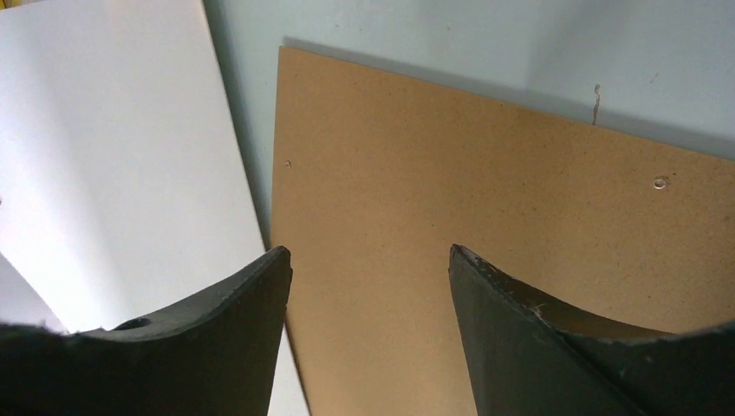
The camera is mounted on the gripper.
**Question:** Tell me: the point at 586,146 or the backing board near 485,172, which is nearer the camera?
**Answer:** The point at 586,146 is nearer the lens.

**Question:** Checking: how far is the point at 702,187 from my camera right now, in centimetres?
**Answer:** About 13.9 centimetres.

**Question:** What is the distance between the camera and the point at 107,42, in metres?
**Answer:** It's about 0.336 metres away.

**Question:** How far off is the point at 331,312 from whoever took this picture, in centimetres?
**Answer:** It's about 28.0 centimetres away.

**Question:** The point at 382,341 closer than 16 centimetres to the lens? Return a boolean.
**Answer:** False

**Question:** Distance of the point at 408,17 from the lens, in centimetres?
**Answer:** Around 18.2 centimetres.

